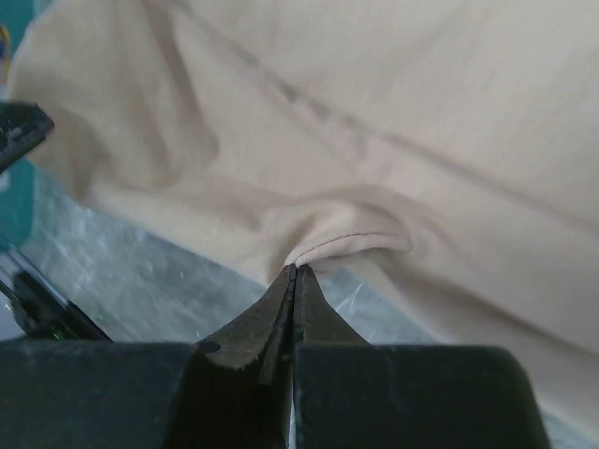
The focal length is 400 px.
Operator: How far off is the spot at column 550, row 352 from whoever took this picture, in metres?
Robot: ~0.15 m
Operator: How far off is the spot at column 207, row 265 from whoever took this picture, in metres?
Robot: ~0.25 m
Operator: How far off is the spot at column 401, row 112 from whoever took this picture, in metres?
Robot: ~0.16 m
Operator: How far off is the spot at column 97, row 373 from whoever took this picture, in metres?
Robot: ~0.03 m
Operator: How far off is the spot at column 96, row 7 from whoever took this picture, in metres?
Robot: ~0.21 m
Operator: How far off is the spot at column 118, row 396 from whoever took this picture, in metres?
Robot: ~0.03 m
